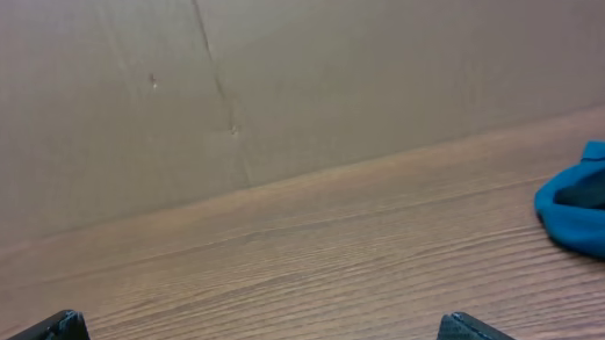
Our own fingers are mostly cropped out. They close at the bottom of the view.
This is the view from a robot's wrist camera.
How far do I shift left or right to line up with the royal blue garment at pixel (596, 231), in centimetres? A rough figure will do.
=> I'd say 27 centimetres to the right.
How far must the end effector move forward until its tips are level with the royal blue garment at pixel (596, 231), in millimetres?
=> 196 millimetres ahead.
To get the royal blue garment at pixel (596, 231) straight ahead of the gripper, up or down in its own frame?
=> It's down in the gripper's frame.
